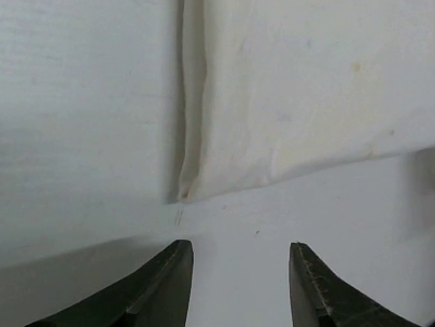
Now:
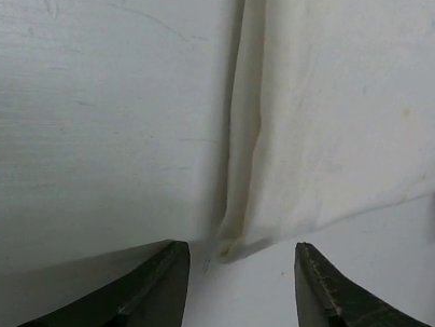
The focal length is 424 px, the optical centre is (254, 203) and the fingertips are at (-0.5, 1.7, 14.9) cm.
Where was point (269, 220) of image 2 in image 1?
[223, 159]
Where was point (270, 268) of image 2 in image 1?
[245, 226]
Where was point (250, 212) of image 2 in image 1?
[204, 152]
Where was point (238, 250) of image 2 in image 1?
[197, 189]
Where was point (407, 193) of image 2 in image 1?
[374, 149]
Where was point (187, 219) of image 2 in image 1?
[154, 171]
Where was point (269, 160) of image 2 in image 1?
[216, 100]
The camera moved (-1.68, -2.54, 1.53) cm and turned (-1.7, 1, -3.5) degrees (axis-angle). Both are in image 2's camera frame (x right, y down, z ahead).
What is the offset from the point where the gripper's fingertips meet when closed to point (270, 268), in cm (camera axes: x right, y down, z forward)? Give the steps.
Match in image 1: (245, 226)
Lens distortion: small
With the camera's turn undone = (245, 226) rotated by (1.7, -1, 3.5) degrees = (237, 213)
Shift in y = 213 - 268 = -55 px
Pixels from centre = 213 - 203 = 10 px
Depth = (focal length * move down - pixels from centre * move ahead) / shift = (424 * (-2.54) - 10 * 1.53) / (-55) = (-1076.96 - 15.3) / (-55) = -1092.26 / (-55) = 19.9 cm
Right of the camera = (x - centre x) * depth / focal length = (270 - 254) * 19.9 / 424 = 0.8 cm
Down from the camera = (y - centre y) * depth / focal length = (268 - 203) * 19.9 / 424 = 3.1 cm
Offset = (right, down, depth) - fingertips = (0.8, 3.1, 19.9) - (-0.5, 1.7, 14.9) = (1.3, 1.4, 5.0) cm
Is that point where the fingertips would close? no
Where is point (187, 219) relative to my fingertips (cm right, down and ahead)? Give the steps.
Match in image 1: (154, 171)
Lens distortion: small
With the camera's turn undone = (154, 171) rotated by (1.7, -1, 3.5) degrees = (148, 152)
Shift in y = 152 - 219 = -67 px
Pixels from centre = 152 - 203 = -51 px
Depth = (focal length * move down - pixels from centre * move ahead) / shift = (424 * (-2.54) - (-51) * 1.53) / (-67) = (-1076.96 - (-78.03)) / (-67) = -998.93 / (-67) = 14.9 cm
Right of the camera = (x - centre x) * depth / focal length = (187 - 254) * 14.9 / 424 = -2.4 cm
Down from the camera = (y - centre y) * depth / focal length = (219 - 203) * 14.9 / 424 = 0.6 cm
Offset = (right, down, depth) - fingertips = (-2.4, 0.6, 14.9) - (-0.5, 1.7, 14.9) = (-1.9, -1.1, 0.0) cm
Is that point where the fingertips would close? maybe
